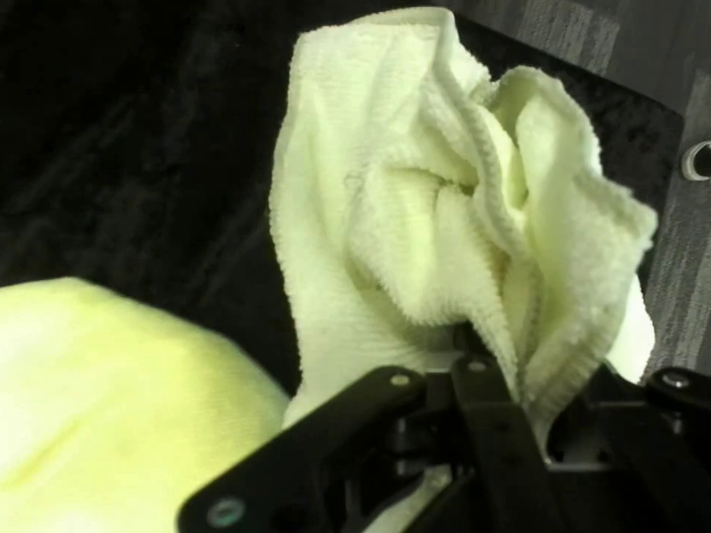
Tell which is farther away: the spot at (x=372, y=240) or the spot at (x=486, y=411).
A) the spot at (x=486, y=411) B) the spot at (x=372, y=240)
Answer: B
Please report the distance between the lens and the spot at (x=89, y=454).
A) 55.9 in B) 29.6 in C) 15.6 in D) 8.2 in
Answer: D
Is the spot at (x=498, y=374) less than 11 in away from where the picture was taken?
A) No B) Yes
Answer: B
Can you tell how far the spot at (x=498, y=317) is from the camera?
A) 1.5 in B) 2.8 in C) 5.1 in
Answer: C
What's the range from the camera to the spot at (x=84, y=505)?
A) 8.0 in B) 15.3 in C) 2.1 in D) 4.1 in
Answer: A
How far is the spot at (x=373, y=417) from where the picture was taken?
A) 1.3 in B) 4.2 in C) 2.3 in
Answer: B
